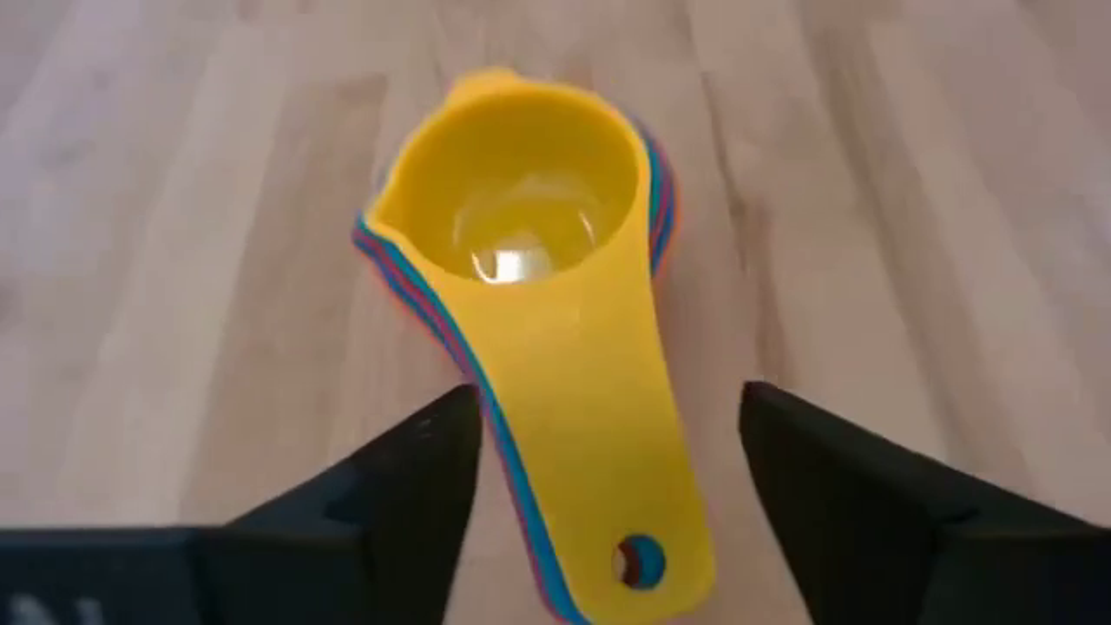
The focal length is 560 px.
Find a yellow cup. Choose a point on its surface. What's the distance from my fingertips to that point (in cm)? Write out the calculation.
Where the fingertips would meet: pixel (612, 416), depth ~ 11.0 cm
Yellow cup: pixel (514, 228), depth ~ 15.6 cm
Ahead = object depth - fingertip depth = 15.6 - 11.0 = 4.6 cm
Right of the fingertips ~ -2.3 cm
Down from the fingertips ~ -4.4 cm
Total distance = sqrt(ahead**2 + right**2 + down**2) = sqrt(4.6**2 + (-2.3)**2 + (-4.4)**2) = 6.8 cm
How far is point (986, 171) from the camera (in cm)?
20.2
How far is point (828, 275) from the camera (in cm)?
18.9
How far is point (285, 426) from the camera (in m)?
0.18
